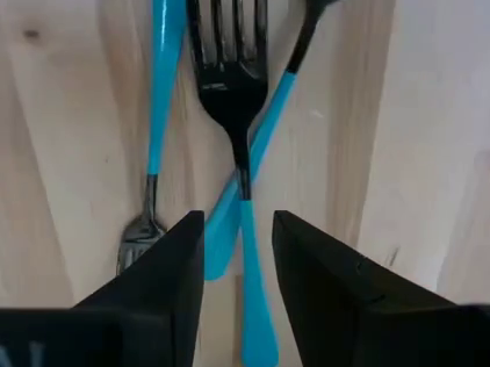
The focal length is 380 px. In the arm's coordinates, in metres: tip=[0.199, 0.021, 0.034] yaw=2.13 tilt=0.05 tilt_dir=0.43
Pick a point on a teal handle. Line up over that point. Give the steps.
Teal handle: at (222, 222)
Spot straight below the gripper: (239, 168)
Offset right in the image ≈ -0.006 m
Offset up in the image ≈ -0.026 m
Image right, in the arm's axes = (cos(yaw), sin(yaw)) = (cos(2.13), sin(2.13)) = (-0.531, 0.848)
Image up, in the arm's axes = (-sin(yaw), cos(yaw)) = (-0.848, -0.531)
Move = offset right × image right + offset up × image up = -0.006 × (-0.531, 0.848) + (-0.026) × (-0.848, -0.531) = (0.025, 0.009) m
New position = tip + move = (0.199, 0.021) + (0.025, 0.009) = (0.224, 0.030) m
Distance to move = √(0.025² + 0.009²) = 0.027 m
Lined up before moving (within 0.02 m)? 0.027 ≥ 0.02, so no
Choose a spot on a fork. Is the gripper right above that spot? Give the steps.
Fork: at (230, 77)
Spot straight below the gripper: (239, 168)
Offset right in the image ≈ -0.004 m
Offset up in the image ≈ 0.035 m
Image right, in the arm's axes = (cos(yaw), sin(yaw)) = (cos(2.13), sin(2.13)) = (-0.531, 0.848)
Image up, in the arm's axes = (-sin(yaw), cos(yaw)) = (-0.848, -0.531)
Move = offset right × image right + offset up × image up = -0.004 × (-0.531, 0.848) + 0.035 × (-0.848, -0.531) = (-0.028, -0.022) m
New position = tip + move = (0.199, 0.021) + (-0.028, -0.022) = (0.171, -0.001) m
Distance to move = √((-0.028)² + (-0.022)²) = 0.036 m
Lined up (within 0.02 m)? 0.036 ≥ 0.02, so no
